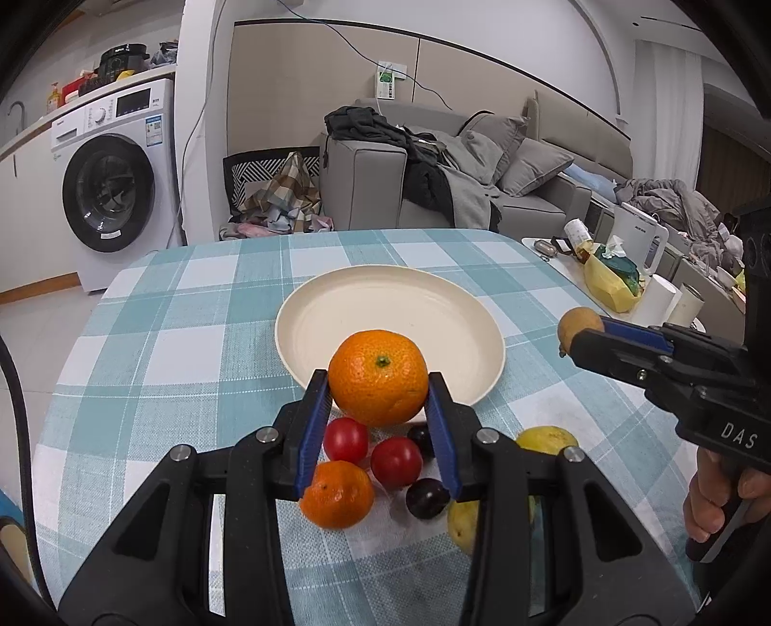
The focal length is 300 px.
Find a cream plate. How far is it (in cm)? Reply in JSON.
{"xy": [385, 308], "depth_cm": 29.8}
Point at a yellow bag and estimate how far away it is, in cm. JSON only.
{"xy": [612, 284], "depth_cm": 48.5}
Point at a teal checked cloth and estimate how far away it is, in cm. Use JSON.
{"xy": [167, 347], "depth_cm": 22.5}
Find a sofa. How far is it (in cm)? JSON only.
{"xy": [522, 214], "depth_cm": 113.5}
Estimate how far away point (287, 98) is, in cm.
115.1
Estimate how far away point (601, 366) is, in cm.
10.6
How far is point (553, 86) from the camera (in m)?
1.423
